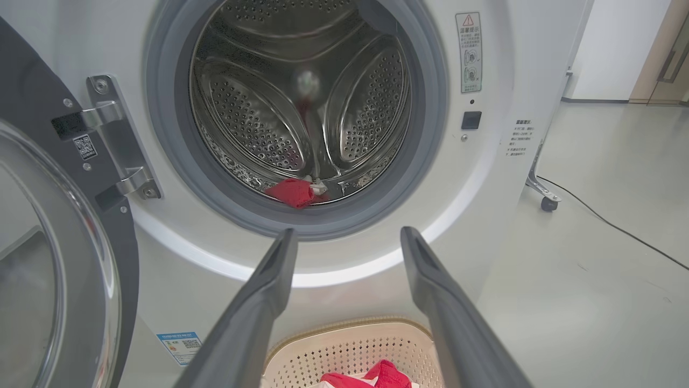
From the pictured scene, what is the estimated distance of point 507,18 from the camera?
241 mm

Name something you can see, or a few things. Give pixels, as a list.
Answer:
- steel drum (253, 119)

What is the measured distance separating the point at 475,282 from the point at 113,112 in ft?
1.752

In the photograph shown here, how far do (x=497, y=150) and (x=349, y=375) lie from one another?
0.433 m

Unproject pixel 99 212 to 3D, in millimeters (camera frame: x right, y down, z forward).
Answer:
(-220, 6, 227)

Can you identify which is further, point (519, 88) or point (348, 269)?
point (348, 269)

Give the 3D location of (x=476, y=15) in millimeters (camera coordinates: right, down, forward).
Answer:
(123, -178, 240)

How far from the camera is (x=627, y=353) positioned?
0.617 metres

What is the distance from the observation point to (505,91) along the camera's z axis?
0.274 metres

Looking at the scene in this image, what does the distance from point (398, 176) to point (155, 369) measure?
19.15 inches

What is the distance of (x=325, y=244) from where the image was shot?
1.240 ft

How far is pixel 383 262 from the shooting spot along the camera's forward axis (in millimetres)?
386

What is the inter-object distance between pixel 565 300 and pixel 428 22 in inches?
34.00

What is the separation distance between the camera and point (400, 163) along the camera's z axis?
0.335m

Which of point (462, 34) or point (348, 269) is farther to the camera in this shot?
point (348, 269)

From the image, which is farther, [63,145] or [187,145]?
[187,145]

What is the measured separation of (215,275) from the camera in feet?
1.212

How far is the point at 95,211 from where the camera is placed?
0.219m
